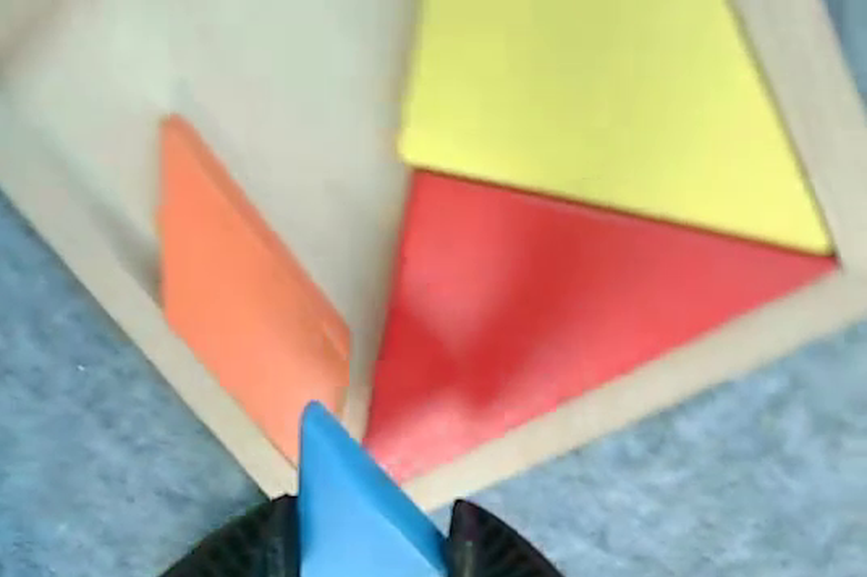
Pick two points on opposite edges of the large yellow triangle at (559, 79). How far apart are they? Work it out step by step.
Physical span ≈ 5.4 cm
Edge pixels: (417, 49), (783, 128)
Span in pixels = √((783 − 417)² + (128 − 49)²) = 374 px
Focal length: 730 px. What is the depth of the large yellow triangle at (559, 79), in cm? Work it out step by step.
Depth = focal length × physical span / span in pixels = 730 × 5.4 / 374 = 10.5 cm
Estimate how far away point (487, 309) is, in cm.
12.4
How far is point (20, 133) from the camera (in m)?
0.12
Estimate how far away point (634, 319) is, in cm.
12.2
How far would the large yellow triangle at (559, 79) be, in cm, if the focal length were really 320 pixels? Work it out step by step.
Depth = focal length × physical span / span in pixels = 320 × 5.4 / 374 = 4.6 cm
